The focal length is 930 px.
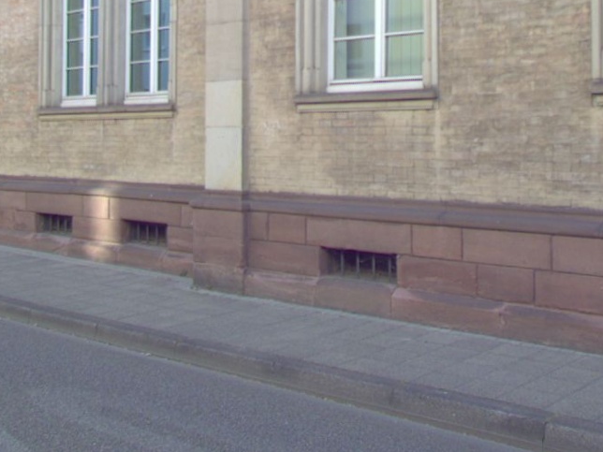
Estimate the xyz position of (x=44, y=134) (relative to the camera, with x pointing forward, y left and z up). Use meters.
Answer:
(11.84, 3.28, 1.14)

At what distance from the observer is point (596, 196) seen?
6.49 m

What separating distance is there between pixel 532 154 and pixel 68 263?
610cm

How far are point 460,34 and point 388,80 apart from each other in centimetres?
94

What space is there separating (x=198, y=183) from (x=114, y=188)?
5.03ft

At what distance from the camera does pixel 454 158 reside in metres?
7.26

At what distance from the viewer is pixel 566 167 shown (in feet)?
21.8

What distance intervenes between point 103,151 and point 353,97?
4200mm

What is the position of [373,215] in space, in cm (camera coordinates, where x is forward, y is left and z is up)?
(771, -59, 9)

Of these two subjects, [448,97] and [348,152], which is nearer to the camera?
[448,97]

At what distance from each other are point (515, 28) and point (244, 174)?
10.0 ft

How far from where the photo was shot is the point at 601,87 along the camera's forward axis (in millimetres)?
6300

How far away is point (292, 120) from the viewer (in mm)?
8419

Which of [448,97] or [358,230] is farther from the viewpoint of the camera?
[358,230]

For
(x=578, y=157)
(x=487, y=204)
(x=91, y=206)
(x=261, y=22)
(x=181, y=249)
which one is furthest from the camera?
(x=91, y=206)

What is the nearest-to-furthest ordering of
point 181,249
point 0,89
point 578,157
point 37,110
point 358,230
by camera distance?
point 578,157, point 358,230, point 181,249, point 37,110, point 0,89

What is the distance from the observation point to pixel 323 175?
8240 millimetres

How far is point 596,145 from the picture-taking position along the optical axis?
6448mm

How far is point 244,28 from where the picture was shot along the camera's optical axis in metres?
8.67

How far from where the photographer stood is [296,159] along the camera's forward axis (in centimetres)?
842

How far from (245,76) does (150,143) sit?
6.69 feet

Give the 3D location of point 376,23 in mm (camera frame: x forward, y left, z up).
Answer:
(8567, -706, 1826)
